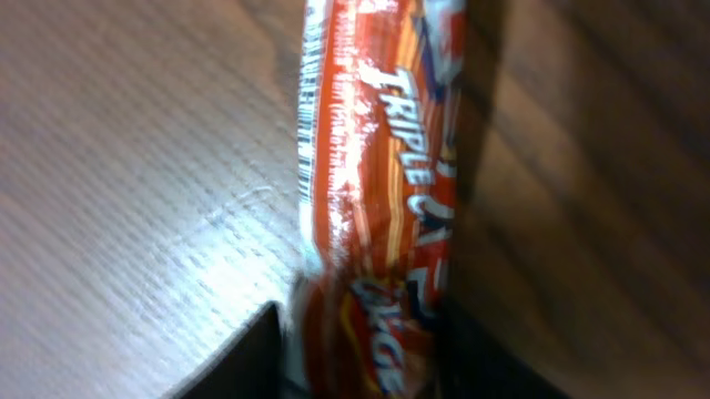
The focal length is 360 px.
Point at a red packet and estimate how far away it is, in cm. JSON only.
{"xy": [377, 166], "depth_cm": 7.1}
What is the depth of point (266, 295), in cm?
10.3
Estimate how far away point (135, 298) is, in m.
0.109
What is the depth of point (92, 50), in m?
0.099
